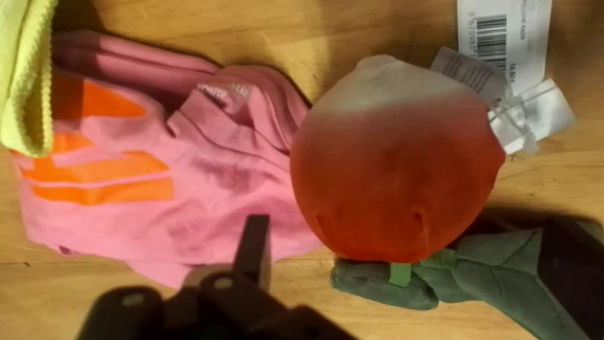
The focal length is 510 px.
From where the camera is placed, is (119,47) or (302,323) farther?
(119,47)

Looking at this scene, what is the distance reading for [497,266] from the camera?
0.23 m

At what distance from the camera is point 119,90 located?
0.722 ft

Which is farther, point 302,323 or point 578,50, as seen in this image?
point 578,50

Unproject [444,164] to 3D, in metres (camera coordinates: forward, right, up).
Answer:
(0.165, 0.047, 0.002)

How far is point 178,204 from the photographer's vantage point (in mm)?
253

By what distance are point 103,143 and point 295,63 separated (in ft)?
0.30

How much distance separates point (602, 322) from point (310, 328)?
84 mm

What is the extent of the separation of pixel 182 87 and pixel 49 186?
89 mm

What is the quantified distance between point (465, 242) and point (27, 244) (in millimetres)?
332

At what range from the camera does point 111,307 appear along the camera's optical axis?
0.10 meters

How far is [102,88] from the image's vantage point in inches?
8.75

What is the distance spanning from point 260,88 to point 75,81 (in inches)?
3.26

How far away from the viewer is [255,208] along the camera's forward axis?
0.26 metres

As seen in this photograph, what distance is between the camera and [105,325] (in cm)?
10.0

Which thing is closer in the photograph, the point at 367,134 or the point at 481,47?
the point at 367,134

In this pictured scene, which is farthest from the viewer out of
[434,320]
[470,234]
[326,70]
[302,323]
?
[434,320]

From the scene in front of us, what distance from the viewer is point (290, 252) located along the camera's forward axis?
0.899 feet

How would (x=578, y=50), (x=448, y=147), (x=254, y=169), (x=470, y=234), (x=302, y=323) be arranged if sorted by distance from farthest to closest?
(x=470, y=234) > (x=254, y=169) > (x=578, y=50) > (x=448, y=147) > (x=302, y=323)

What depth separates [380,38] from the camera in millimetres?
207

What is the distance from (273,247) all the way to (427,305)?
0.304ft

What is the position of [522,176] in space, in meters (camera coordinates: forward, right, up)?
(0.240, 0.105, -0.003)

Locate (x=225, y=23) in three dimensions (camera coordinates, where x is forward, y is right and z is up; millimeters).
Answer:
(218, -33, 63)
